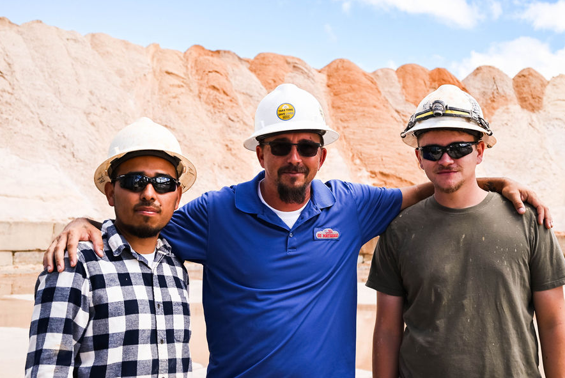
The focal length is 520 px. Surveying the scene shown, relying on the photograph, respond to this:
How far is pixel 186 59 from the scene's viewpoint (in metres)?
27.5

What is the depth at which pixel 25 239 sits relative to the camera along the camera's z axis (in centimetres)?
1243

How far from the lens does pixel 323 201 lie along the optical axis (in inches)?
108

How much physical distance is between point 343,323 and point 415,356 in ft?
1.20

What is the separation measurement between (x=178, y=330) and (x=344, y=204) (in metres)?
1.11

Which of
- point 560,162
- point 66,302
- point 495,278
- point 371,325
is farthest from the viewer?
point 560,162

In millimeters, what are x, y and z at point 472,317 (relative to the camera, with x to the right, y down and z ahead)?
(847, 574, 2299)

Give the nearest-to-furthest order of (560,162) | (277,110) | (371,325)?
(277,110), (371,325), (560,162)

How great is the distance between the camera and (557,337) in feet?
7.68

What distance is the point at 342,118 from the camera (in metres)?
29.2

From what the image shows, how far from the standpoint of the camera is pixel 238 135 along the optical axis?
965 inches

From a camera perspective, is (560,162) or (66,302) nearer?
(66,302)

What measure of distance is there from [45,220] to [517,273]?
13.8 m

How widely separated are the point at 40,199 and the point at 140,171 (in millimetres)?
16034

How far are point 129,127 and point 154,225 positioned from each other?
0.47 m

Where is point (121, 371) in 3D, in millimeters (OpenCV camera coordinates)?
(-619, 701, 2011)

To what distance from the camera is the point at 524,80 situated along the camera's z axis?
107ft

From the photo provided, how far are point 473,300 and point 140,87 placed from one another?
78.7 ft

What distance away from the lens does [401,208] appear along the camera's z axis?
2917mm

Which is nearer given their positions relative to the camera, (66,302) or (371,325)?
(66,302)

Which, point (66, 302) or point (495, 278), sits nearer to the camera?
point (66, 302)

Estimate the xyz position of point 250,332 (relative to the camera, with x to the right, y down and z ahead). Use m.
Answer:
(-0.15, 0.67, 2.41)

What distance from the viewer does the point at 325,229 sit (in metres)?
2.64
